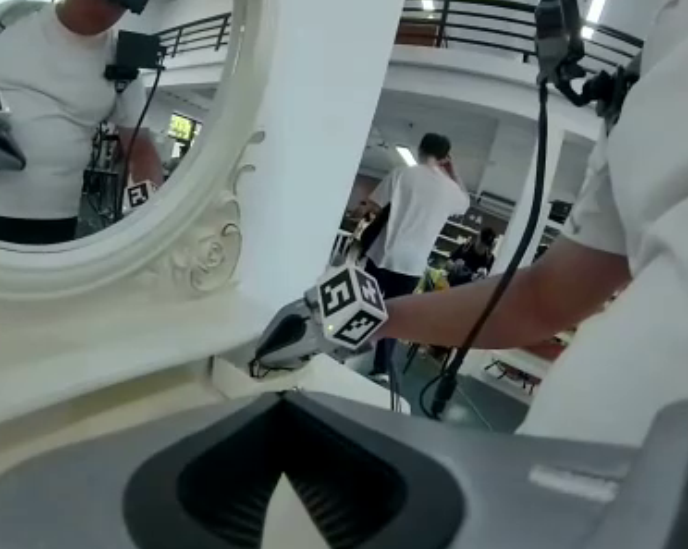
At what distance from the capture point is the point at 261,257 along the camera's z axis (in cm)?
60.9

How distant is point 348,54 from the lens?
634 mm

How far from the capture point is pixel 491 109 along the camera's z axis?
241.7cm

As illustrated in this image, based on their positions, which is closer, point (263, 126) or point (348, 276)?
point (348, 276)

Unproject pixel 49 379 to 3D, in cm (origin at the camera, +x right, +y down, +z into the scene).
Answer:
(-29.2, 11.7, 17.6)

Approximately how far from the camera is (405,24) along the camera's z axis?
266.2cm

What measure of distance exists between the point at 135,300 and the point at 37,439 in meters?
0.23

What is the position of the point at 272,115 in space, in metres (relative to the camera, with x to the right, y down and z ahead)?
(-0.118, -0.291, 0.452)

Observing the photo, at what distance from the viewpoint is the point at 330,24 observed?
50.3cm

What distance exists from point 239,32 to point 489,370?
11.507 feet

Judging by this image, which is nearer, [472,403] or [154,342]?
[154,342]

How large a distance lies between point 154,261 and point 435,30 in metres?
3.76

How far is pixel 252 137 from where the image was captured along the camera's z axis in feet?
1.37

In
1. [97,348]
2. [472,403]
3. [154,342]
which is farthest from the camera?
[472,403]

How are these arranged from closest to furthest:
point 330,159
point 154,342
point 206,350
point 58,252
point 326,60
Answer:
point 58,252
point 154,342
point 206,350
point 326,60
point 330,159

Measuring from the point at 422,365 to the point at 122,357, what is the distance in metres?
2.73

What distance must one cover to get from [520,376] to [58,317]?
3.97 metres

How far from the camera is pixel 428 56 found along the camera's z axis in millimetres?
2406

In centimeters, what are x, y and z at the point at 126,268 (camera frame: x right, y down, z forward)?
(-28.1, -0.5, 29.4)

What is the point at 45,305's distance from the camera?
0.20 meters

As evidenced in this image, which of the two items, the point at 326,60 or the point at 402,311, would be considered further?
the point at 326,60

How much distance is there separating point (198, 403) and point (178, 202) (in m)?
0.31

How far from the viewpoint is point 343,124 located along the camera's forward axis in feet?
2.48
